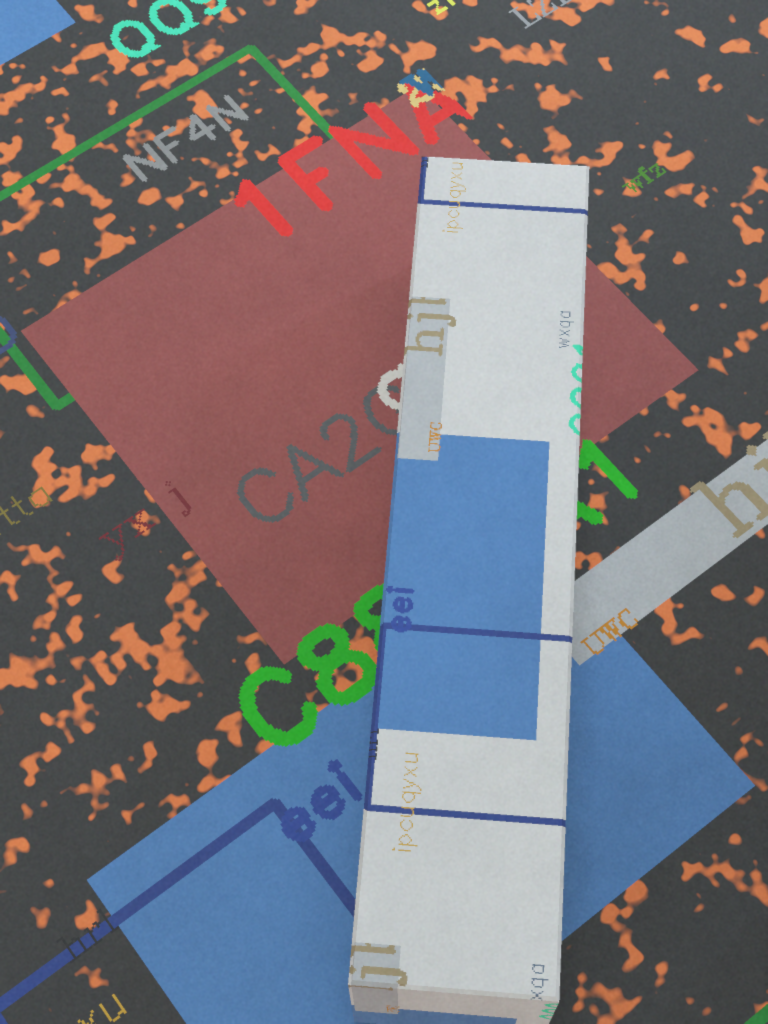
Of point <421, 314> and point <7, 144>, the more distant from the viewpoint is point <7, 144>.
A string stretched from point <514, 277> to the box at <477, 609> would measure 3 inches.
Relative to the camera, the box at <477, 609> sits at a depth of 14 inches.
Relative to the camera, point <559, 255> sits at a depth of 16 inches.
The range from the camera to point <596, 232> is 18 inches.
From the lens, point <415, 514> is about 15 inches away.
